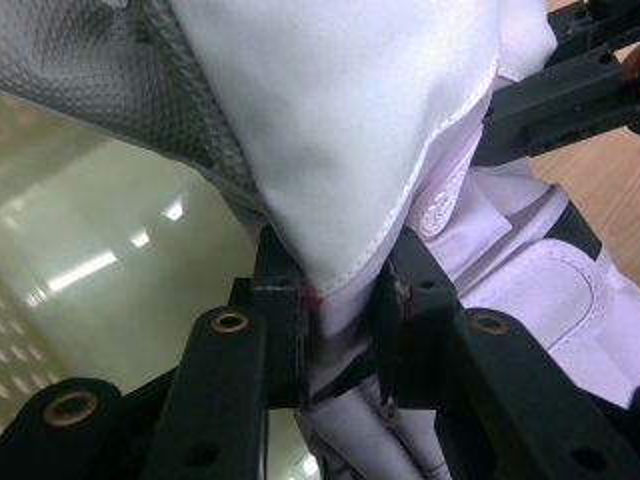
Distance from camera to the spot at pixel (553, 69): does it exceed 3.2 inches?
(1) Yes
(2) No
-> (1) Yes
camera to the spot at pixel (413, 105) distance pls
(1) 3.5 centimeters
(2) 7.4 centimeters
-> (2) 7.4 centimeters
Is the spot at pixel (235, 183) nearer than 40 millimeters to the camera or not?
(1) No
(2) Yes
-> (1) No
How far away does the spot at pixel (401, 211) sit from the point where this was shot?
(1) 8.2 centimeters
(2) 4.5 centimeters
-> (1) 8.2 centimeters
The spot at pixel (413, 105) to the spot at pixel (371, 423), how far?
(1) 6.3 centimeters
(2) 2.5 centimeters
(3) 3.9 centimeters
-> (1) 6.3 centimeters
